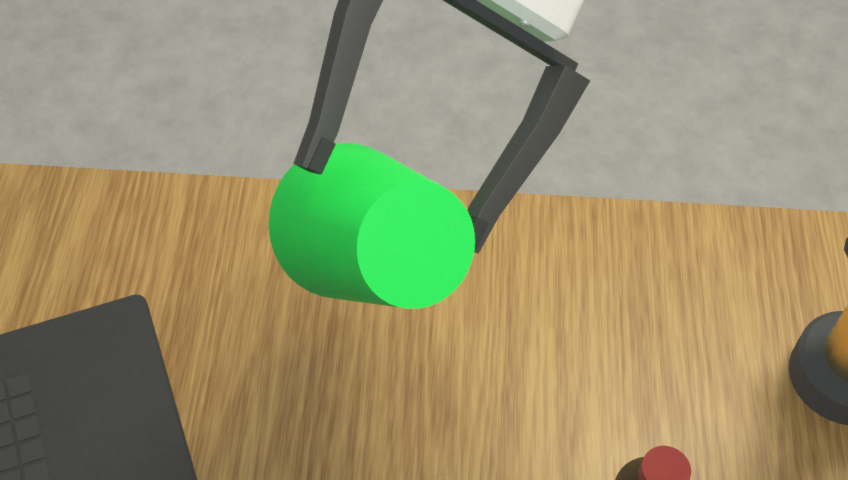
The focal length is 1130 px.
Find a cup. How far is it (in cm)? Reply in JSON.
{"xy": [370, 231], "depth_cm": 51.3}
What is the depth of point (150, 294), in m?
0.916
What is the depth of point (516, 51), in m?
2.386
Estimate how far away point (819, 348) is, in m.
0.855
